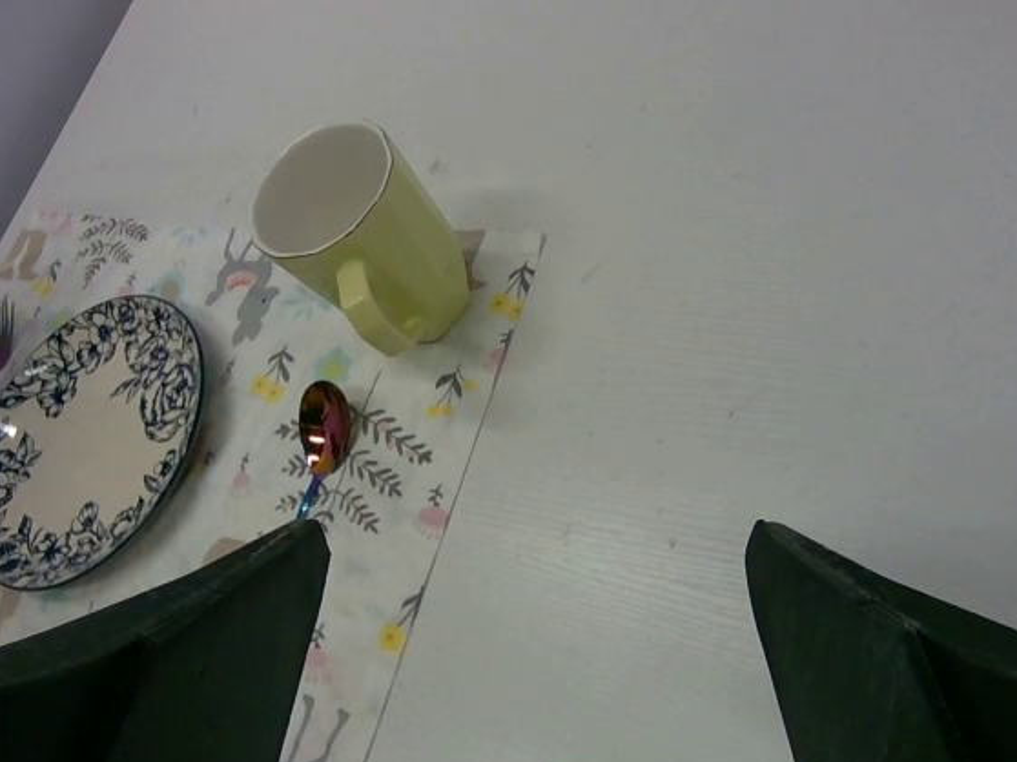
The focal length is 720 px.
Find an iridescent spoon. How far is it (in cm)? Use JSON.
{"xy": [325, 414], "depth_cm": 40.6}
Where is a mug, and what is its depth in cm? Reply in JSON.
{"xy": [385, 254], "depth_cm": 34.4}
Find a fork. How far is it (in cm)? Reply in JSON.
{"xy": [4, 310], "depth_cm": 61.8}
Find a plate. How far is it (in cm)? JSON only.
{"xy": [86, 442], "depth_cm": 50.2}
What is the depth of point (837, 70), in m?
0.393
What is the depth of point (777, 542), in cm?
12.8
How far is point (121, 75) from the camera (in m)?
0.706
